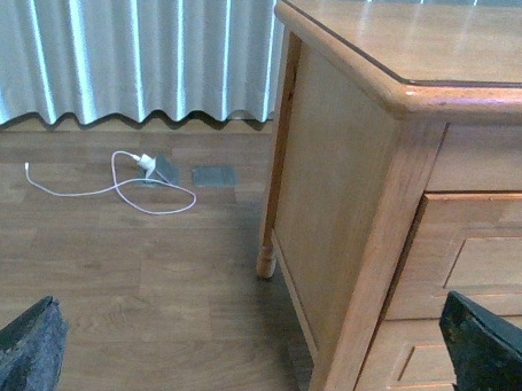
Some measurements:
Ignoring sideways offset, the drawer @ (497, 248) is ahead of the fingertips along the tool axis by twenty-eight centimetres.
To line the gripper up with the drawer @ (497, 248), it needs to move twenty-seven centimetres to the right.
